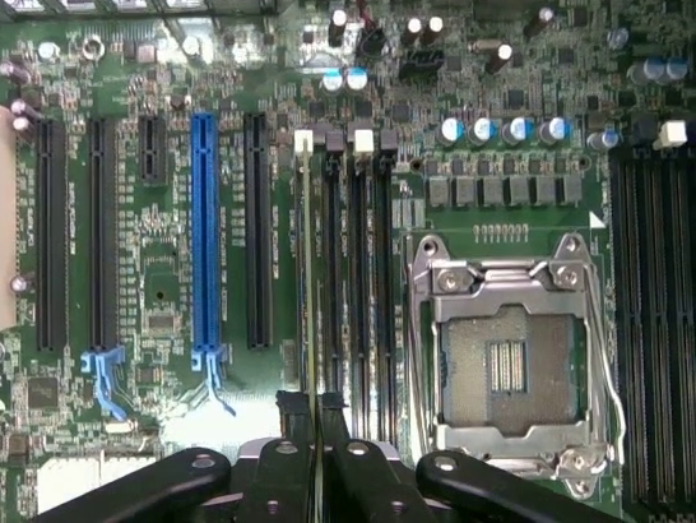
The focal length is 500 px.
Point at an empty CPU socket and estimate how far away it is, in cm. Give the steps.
Position in the image: (510, 357)
Opposite edges: (509, 306), (513, 435)
Apparent size = √((513 - 509)² + (435 - 306)²) = 129 px
Physical size ≈ 4.9 cm
Depth = focal length × physical size / apparent size = 500 × 4.9 / 129 = 19.0 cm
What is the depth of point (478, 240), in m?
0.197
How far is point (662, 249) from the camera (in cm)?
19.4
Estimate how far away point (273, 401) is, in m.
0.196
